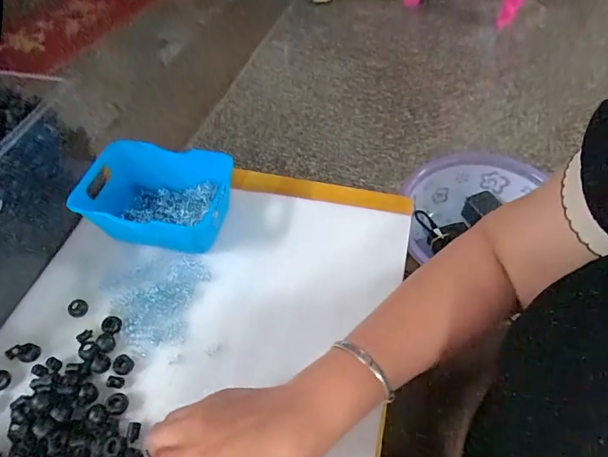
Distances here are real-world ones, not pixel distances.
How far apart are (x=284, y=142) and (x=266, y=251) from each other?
85.1 cm

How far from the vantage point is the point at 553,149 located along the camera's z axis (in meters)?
1.295

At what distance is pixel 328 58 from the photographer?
1328 mm

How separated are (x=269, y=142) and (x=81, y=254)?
2.854 ft

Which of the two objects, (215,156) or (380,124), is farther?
(380,124)

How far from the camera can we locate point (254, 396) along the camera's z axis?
0.931 feet

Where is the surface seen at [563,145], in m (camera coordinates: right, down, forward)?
(0.822, -0.261, 1.298)

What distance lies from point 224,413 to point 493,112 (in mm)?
1306

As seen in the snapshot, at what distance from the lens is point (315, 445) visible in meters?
0.265

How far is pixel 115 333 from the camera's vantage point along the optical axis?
38.9cm

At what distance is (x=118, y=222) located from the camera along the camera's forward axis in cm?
40.4

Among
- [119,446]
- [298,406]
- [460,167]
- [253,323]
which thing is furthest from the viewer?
[460,167]

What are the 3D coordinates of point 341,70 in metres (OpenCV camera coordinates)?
(0.120, -0.512, 1.324)

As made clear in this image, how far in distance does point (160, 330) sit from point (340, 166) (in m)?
0.849

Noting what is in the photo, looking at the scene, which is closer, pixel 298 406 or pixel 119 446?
pixel 298 406

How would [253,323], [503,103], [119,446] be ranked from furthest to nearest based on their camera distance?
[503,103], [253,323], [119,446]

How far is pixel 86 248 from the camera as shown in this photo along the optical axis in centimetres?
44.5

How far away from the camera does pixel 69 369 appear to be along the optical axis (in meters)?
0.361

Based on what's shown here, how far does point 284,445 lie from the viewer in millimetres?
262

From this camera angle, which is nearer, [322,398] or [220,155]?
[322,398]

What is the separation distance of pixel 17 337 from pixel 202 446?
0.822 ft

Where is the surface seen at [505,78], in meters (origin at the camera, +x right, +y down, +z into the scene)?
(0.722, -0.539, 1.470)

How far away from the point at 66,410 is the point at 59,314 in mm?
111
